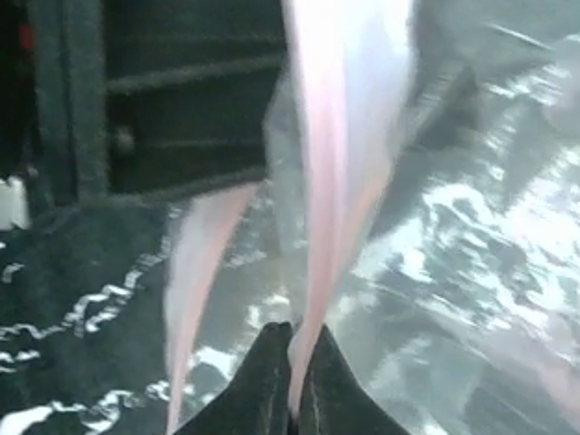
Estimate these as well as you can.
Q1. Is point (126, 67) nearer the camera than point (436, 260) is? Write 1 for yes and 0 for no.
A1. 1

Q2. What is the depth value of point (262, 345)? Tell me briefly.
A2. Roughly 128 mm.

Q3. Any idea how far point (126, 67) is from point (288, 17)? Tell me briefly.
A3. Roughly 29 mm in a straight line.

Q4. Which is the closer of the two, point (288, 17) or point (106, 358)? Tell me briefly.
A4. Point (288, 17) is closest.

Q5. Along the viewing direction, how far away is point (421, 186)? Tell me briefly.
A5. Depth: 269 mm.

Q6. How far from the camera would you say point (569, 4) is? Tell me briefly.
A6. About 259 mm.

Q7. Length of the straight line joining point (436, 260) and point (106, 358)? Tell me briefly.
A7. Straight line: 127 mm.

